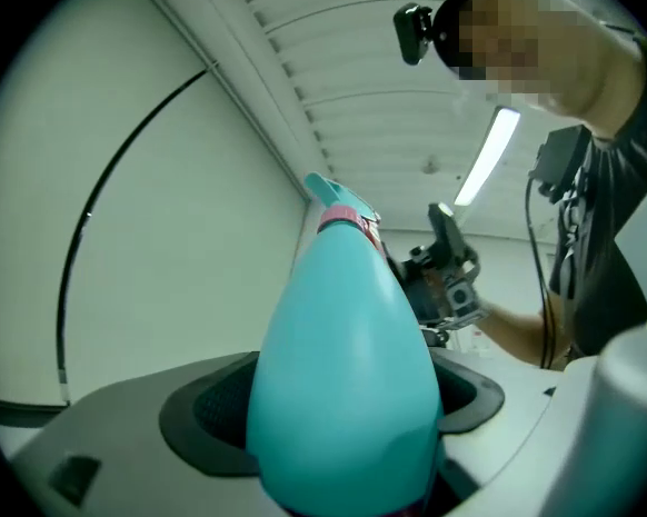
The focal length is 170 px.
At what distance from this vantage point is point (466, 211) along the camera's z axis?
181.8 cm

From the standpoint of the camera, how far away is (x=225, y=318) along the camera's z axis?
3.626 ft

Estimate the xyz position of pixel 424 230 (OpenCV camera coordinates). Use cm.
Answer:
(174.0, -50.4, 262.3)

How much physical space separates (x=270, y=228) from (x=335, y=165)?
119.3cm

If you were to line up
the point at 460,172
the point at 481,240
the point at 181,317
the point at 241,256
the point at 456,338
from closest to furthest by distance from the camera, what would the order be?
the point at 181,317 < the point at 241,256 < the point at 460,172 < the point at 456,338 < the point at 481,240

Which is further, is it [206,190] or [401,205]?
[401,205]

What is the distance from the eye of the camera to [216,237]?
1.049 metres

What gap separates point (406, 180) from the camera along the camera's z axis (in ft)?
6.463

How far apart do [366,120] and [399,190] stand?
112.8cm

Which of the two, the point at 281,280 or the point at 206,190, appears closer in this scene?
the point at 206,190

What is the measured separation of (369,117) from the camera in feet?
4.314

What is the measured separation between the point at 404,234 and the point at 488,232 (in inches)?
62.15

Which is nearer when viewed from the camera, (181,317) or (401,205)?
(181,317)

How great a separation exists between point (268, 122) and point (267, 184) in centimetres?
55.1

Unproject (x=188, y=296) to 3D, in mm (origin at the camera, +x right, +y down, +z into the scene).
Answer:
(-816, 216, 855)

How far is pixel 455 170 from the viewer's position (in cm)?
154.6

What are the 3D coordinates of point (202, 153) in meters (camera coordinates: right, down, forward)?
(-0.779, -0.675, 0.871)

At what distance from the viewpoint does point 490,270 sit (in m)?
2.044

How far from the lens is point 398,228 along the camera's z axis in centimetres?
267.7

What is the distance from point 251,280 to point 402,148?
202.7cm

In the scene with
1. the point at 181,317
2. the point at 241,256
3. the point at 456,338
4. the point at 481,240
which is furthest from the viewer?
the point at 481,240

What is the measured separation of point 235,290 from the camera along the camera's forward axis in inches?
47.53

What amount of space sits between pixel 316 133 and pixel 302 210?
935mm
